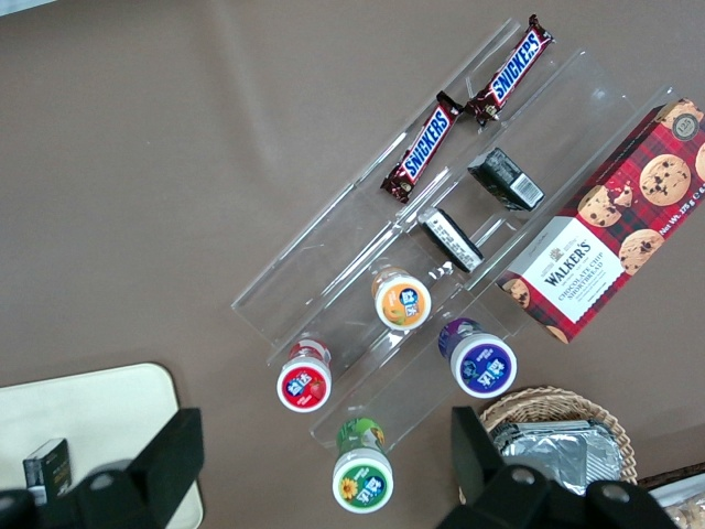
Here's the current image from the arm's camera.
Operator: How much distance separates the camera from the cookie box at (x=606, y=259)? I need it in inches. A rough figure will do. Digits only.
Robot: 16
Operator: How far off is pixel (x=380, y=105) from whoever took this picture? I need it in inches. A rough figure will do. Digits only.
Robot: 22
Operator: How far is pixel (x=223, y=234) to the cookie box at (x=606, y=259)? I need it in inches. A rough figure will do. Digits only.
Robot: 17
